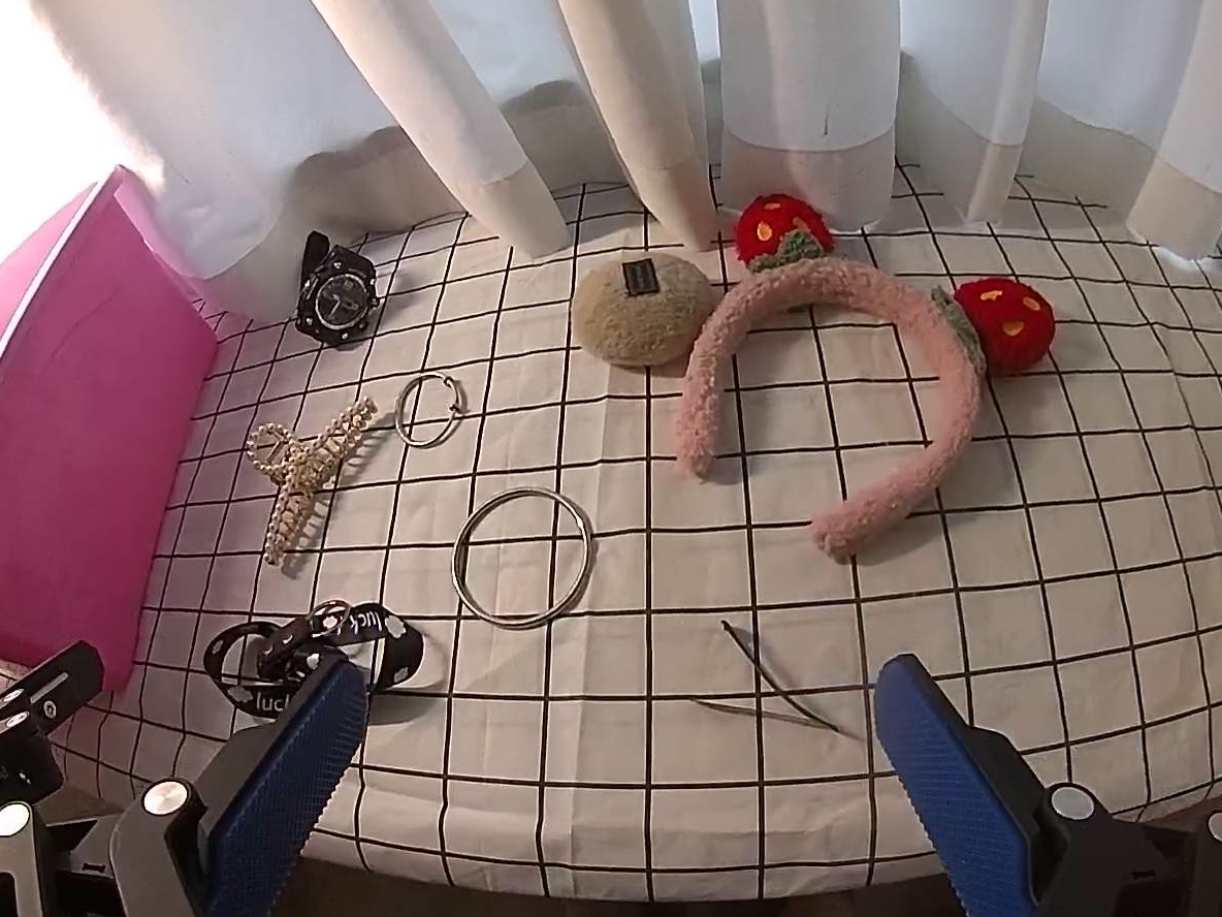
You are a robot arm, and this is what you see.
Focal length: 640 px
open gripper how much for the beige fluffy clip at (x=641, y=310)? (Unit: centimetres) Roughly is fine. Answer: 7 cm.
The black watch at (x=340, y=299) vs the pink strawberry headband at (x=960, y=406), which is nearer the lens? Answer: The pink strawberry headband.
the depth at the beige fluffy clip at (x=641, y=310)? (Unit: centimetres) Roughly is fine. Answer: 31 cm.
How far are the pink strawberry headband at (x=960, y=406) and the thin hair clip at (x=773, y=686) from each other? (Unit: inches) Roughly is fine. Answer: 6 in.
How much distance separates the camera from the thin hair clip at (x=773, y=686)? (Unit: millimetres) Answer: 254 mm.
